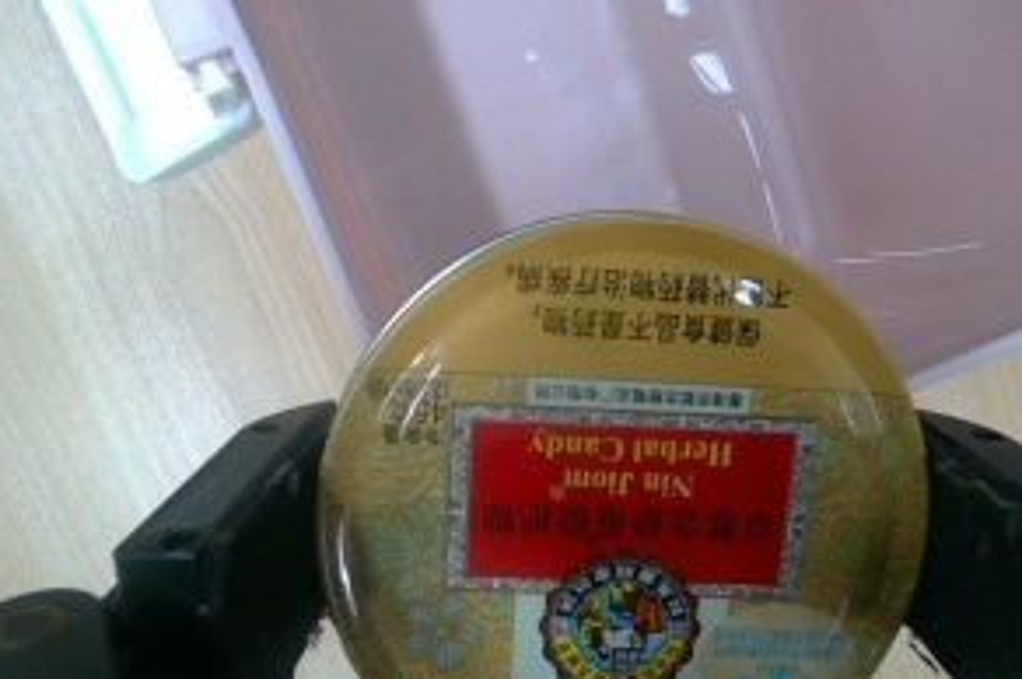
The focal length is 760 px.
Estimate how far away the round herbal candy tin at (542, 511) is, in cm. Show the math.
Real size: about 6.5 cm
Opposite edges: (323, 511), (922, 511)
Size in the image = 922 - 323 = 599 px
Depth = focal length * real size / size in the image = 760 * 6.5 / 599 = 8.2 cm
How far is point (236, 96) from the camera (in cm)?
12.1
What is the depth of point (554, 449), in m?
0.079
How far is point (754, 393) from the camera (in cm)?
7.9
